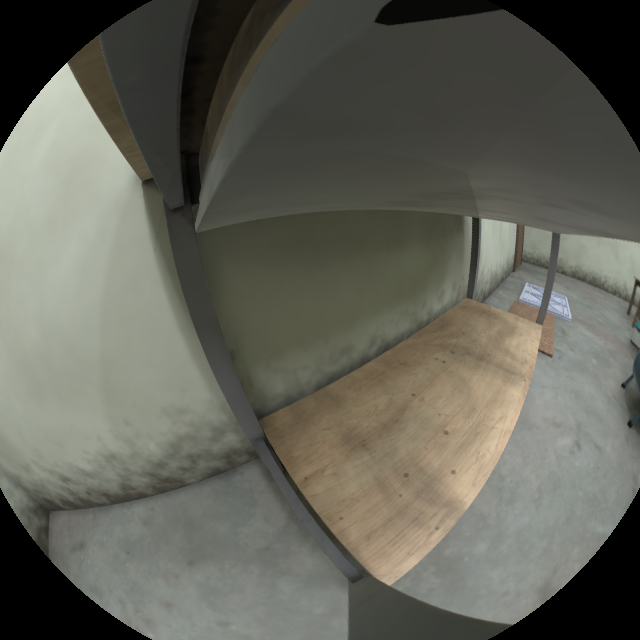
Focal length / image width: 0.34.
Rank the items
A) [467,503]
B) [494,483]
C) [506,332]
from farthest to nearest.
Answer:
[506,332] → [494,483] → [467,503]

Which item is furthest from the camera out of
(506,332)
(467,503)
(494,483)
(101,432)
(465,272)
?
(465,272)

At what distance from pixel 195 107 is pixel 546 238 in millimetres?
5165

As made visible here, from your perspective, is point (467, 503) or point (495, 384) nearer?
point (467, 503)

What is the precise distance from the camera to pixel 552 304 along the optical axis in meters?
1.279

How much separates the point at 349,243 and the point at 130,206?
0.525 meters

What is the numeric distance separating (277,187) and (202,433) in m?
0.636

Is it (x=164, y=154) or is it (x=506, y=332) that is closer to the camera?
(x=164, y=154)

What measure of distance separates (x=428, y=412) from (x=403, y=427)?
0.271ft

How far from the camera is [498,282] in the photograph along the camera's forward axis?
1777 millimetres

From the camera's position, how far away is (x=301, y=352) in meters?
0.588

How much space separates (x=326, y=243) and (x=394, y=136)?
51.7 centimetres

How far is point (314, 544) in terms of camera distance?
358mm

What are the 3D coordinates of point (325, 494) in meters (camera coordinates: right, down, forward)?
(0.011, 0.336, 0.325)

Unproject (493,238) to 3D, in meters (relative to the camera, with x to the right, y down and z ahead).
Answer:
(1.450, -0.681, 1.324)

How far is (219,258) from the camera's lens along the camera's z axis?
0.394m

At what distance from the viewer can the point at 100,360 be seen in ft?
0.956

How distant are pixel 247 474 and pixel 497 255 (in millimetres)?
2414

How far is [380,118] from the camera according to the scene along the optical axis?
0.020 meters

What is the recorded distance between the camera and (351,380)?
24.44 inches

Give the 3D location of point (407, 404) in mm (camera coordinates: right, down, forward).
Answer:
(228, 220, 506)

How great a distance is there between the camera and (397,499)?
292mm

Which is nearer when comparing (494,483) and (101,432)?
(101,432)
